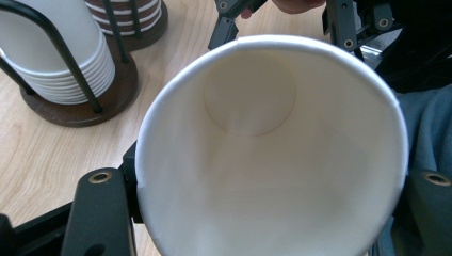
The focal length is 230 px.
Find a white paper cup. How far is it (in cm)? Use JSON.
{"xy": [272, 152], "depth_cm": 12.9}
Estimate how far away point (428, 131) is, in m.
0.23
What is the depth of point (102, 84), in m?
0.22
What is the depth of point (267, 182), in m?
0.11
